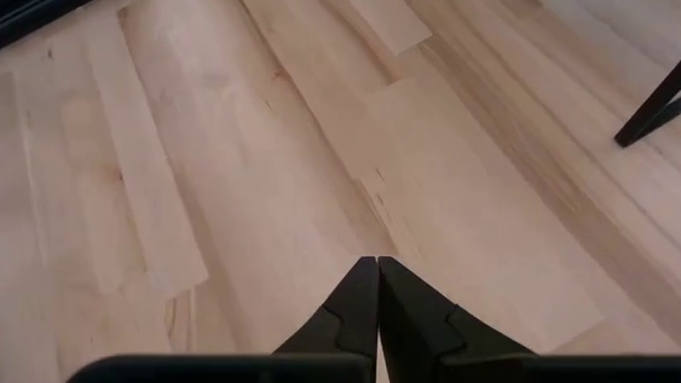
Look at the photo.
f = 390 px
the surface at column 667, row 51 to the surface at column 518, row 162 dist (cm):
15.9
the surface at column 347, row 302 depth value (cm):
7.5
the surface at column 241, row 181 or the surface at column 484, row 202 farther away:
surface at column 241, row 181
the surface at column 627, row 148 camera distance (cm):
29.2
